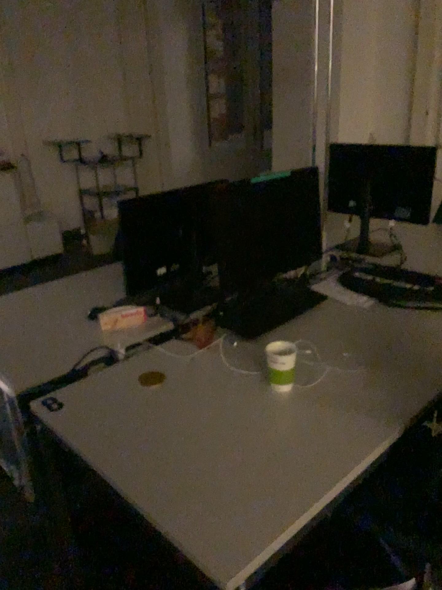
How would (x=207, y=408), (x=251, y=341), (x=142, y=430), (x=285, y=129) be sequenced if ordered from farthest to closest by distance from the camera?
1. (x=285, y=129)
2. (x=251, y=341)
3. (x=207, y=408)
4. (x=142, y=430)

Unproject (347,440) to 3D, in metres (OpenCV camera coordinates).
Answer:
(0.30, 0.36, 1.17)

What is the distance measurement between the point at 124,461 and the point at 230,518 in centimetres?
31

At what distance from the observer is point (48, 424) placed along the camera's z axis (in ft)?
4.38

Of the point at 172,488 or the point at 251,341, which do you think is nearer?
the point at 172,488

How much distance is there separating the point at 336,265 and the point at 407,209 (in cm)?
43

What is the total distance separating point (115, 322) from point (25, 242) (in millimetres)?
3516

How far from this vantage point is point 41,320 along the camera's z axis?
6.24 feet

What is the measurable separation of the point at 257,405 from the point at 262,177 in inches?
31.2

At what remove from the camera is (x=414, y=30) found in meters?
3.55

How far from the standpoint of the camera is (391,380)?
4.70ft

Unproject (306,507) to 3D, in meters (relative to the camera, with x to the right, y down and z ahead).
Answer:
(0.17, 0.43, 0.98)

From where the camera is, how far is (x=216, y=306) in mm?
1829

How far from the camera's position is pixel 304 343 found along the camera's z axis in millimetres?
1673

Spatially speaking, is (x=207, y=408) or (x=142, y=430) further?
(x=207, y=408)

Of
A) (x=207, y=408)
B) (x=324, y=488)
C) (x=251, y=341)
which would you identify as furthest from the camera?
(x=251, y=341)

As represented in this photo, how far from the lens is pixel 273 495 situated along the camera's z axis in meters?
1.01

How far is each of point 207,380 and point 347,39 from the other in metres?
3.07

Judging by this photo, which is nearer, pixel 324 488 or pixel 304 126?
pixel 324 488

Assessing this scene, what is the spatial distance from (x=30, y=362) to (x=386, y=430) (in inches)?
44.3

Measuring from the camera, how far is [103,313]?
73.9 inches

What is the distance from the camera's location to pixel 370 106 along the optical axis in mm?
3883

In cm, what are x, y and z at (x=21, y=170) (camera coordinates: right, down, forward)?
(-192, -113, 476)
